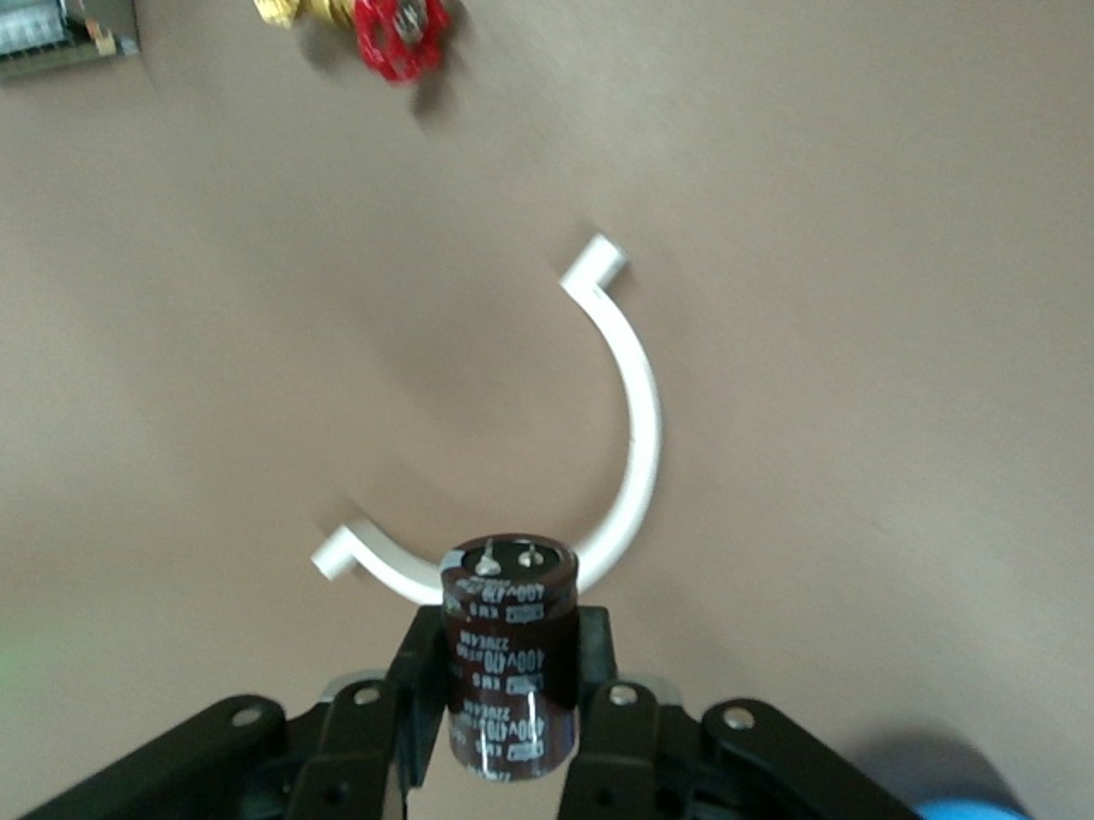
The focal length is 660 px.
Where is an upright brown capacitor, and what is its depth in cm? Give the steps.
Location: (508, 615)
Edges: (509, 533), (509, 781)
Size in pixels = 781 - 533 = 248 px
Actual size ≈ 5.1 cm
Depth = focal length × actual size / size in pixels = 660 × 5.1 / 248 = 13.6 cm
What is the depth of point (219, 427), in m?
0.337
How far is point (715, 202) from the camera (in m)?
0.268
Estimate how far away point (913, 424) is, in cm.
26.5
